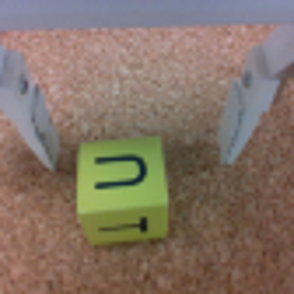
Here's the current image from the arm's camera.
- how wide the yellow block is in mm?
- Approximately 34 millimetres.
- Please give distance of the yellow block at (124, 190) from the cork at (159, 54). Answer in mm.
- Approximately 126 millimetres.
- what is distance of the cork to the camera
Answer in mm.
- Approximately 242 millimetres.
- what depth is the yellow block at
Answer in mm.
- Approximately 145 millimetres.
